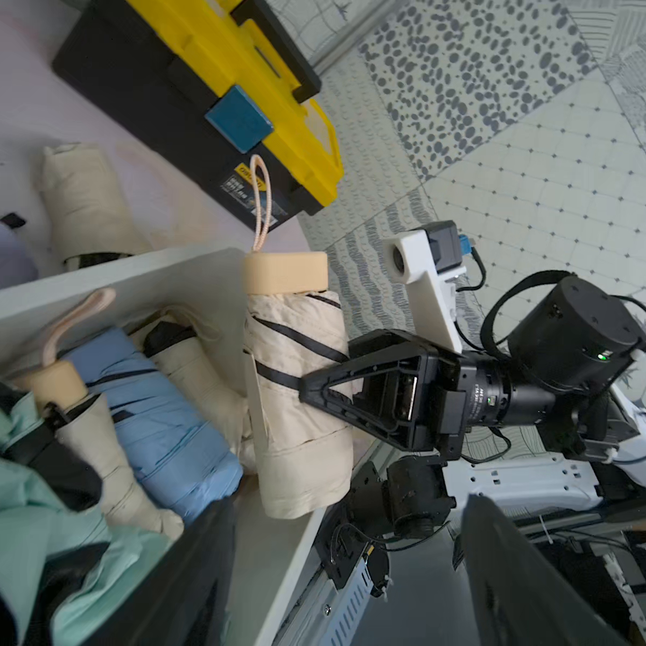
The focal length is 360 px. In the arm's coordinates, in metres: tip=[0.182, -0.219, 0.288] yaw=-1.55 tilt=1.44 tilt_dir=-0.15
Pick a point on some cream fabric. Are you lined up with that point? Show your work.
Cream fabric: pixel (89, 434)
Spot straight below the gripper: (87, 618)
Offset right in the picture ≈ -0.027 m
Offset up in the picture ≈ 0.081 m
Picture right, in the arm's axes = (cos(yaw), sin(yaw)) = (cos(-1.55), sin(-1.55)) = (0.021, -1.000)
Picture up, in the arm's axes = (-sin(yaw), cos(yaw)) = (1.000, 0.021)
Move = offset right · picture right + offset up · picture up = -0.027 · (0.021, -1.000) + 0.081 · (1.000, 0.021) = (0.080, 0.029) m
Goal = tip + move = (0.182, -0.219) + (0.080, 0.029) = (0.262, -0.190) m
Distance to move = √(0.080² + 0.029²) = 0.085 m
Lined up (within 0.02 m)? 0.085 ≥ 0.02, so no
